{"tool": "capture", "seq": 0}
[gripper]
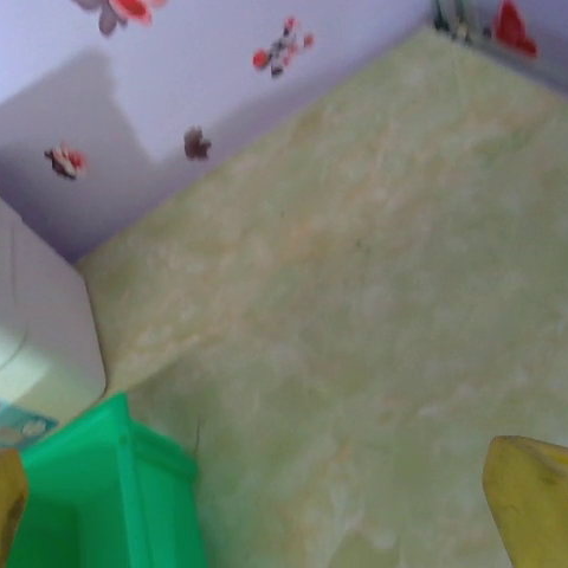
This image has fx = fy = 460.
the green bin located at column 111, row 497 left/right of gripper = left
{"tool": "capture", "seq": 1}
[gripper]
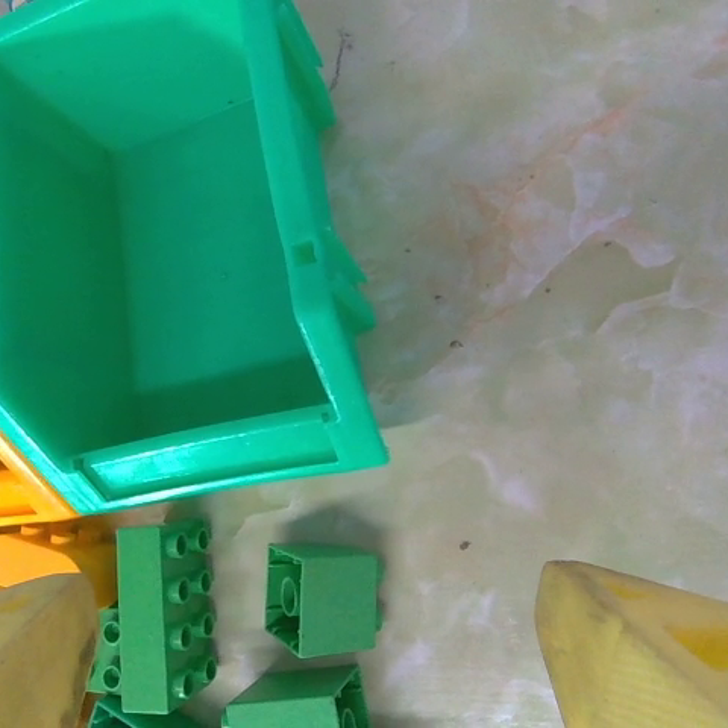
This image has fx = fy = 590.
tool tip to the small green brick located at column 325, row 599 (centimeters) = 11.0
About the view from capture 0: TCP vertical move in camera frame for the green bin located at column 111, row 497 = down
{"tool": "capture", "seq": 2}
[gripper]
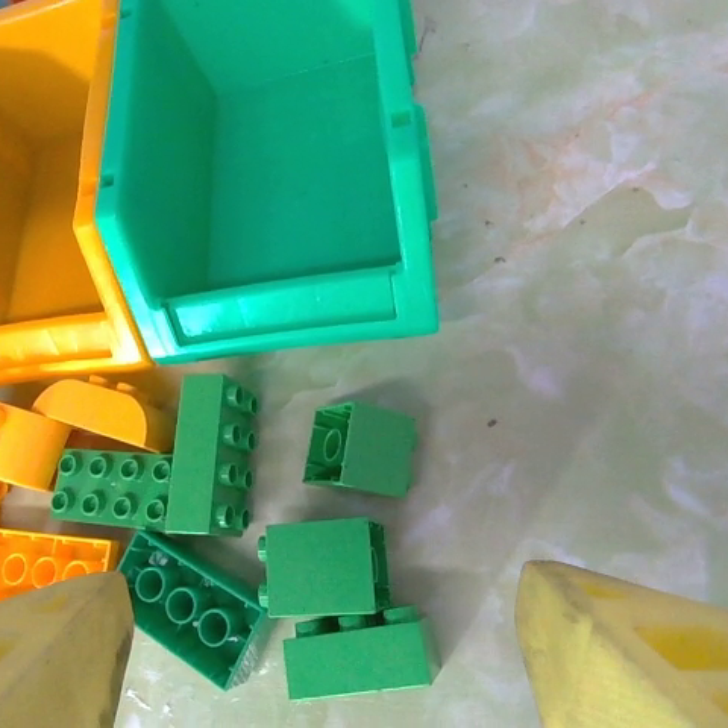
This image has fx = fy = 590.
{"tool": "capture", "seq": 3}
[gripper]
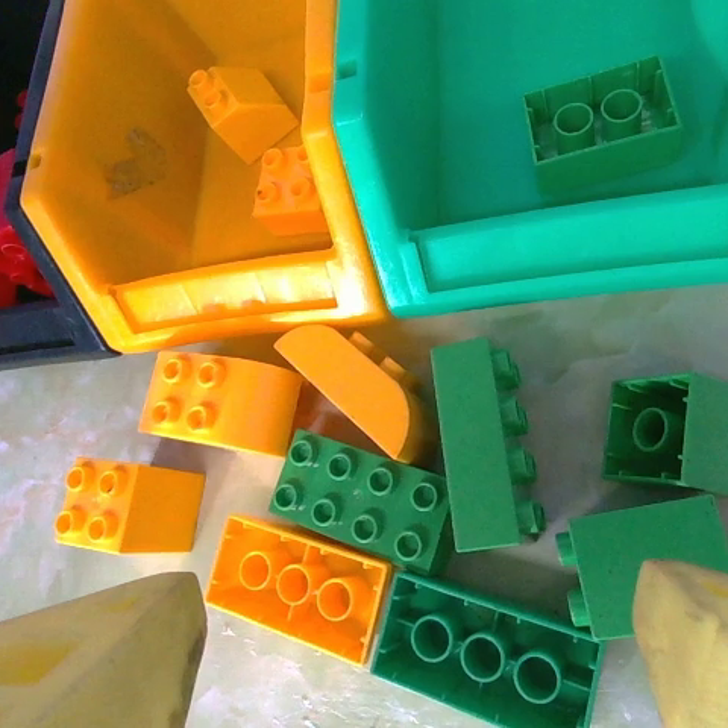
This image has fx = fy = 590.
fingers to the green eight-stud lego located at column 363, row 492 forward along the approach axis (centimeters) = 9.2
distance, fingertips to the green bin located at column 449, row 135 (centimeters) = 19.9
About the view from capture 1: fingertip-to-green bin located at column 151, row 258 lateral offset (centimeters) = left 7.2
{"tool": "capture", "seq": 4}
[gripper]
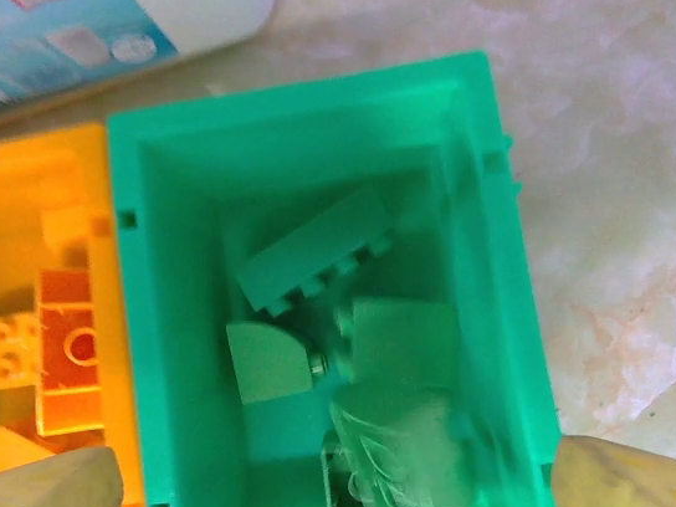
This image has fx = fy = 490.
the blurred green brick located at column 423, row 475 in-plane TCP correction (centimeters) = right 2.7, down 4.3
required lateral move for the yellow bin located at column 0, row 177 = left
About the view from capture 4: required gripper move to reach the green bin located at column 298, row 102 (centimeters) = left 1.0, up 5.8, forward 9.0
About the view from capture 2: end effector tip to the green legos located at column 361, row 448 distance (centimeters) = 12.7
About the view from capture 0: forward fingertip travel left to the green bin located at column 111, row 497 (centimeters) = 17.8
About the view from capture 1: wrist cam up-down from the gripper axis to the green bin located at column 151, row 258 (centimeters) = up 0.4
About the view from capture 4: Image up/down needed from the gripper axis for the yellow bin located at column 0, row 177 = up
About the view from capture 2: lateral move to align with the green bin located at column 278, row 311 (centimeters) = left 1.5
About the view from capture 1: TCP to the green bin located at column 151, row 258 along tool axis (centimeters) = 19.5
